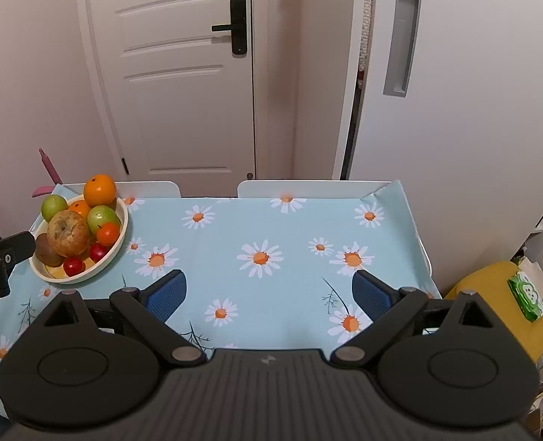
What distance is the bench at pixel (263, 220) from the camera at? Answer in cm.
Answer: 44.1 centimeters
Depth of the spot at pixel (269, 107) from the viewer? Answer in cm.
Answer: 121.6 centimeters
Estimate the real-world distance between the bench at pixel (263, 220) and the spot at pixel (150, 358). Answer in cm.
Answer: 38.8 centimeters
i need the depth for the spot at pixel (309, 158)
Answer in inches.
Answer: 33.8 inches
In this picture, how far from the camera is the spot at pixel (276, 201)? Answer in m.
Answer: 0.469 meters
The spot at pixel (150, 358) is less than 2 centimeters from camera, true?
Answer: no
